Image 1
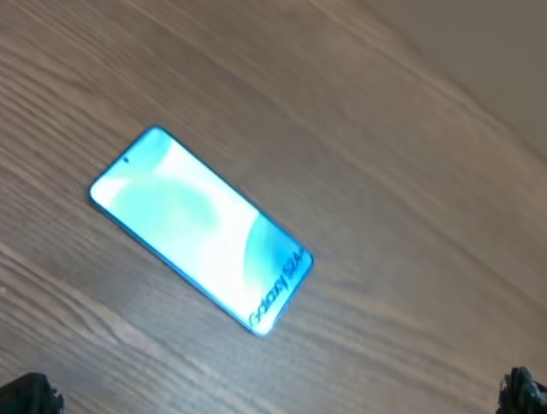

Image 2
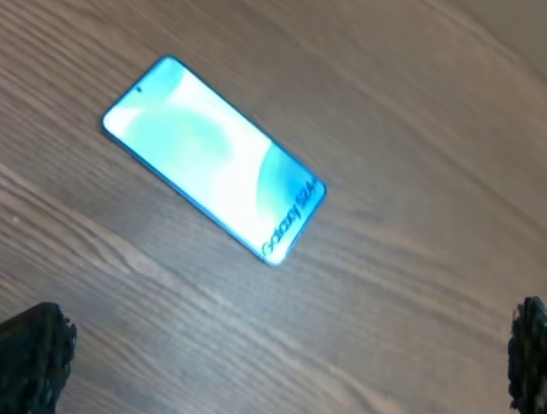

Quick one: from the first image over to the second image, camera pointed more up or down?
Down.
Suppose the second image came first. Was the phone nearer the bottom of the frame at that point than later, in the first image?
No.
